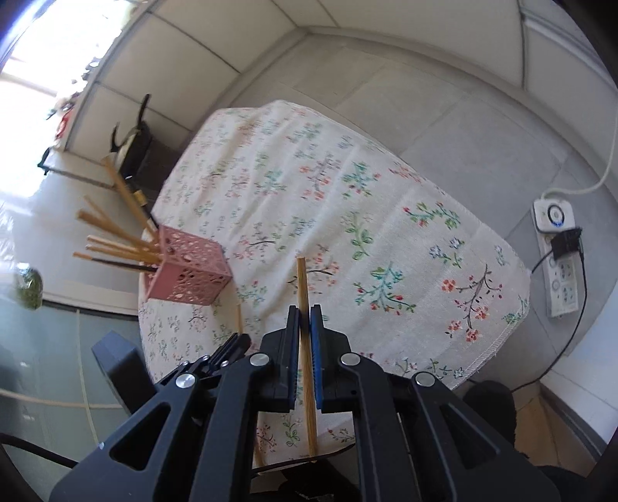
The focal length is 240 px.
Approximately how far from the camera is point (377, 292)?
0.193m

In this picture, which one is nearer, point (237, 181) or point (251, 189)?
point (251, 189)

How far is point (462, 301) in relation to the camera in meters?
0.151

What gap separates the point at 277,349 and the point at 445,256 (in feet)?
0.491

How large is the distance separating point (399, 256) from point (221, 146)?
0.374m

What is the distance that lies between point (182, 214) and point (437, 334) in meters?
0.454

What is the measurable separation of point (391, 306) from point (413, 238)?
0.195 feet

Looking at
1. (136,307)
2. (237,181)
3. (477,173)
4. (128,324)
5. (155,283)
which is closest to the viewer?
(155,283)

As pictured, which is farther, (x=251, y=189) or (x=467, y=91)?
(x=467, y=91)

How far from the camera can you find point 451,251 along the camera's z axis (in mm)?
164

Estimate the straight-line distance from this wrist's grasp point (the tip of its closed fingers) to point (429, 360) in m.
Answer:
0.109

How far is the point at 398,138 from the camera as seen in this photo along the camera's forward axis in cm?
49.1

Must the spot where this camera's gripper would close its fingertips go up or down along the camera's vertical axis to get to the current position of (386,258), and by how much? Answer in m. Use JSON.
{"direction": "up", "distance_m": 0.034}

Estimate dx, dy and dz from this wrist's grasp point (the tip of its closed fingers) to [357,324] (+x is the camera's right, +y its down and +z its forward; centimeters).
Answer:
(4.4, 2.4, 6.8)

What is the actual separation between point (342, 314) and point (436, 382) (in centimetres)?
14.8

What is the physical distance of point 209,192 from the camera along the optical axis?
0.390 metres

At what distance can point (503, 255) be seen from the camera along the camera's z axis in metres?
0.148

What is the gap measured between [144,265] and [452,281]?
1.130 ft

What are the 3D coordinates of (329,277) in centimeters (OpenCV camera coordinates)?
(2.3, 2.1, 22.5)

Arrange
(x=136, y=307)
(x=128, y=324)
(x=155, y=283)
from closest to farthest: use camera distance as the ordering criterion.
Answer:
(x=155, y=283)
(x=128, y=324)
(x=136, y=307)

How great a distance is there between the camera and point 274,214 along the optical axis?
28.2 cm

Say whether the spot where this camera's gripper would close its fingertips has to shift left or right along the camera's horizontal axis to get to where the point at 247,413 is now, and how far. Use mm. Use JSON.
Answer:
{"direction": "left", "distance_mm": 17}

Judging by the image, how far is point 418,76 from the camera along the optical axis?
48.3cm

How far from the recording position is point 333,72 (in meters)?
0.676

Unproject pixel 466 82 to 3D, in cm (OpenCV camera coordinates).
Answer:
(43.1, -46.3, 39.8)

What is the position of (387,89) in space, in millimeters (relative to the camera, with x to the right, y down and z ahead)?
(237, -478, 534)

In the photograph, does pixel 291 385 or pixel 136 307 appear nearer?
pixel 291 385
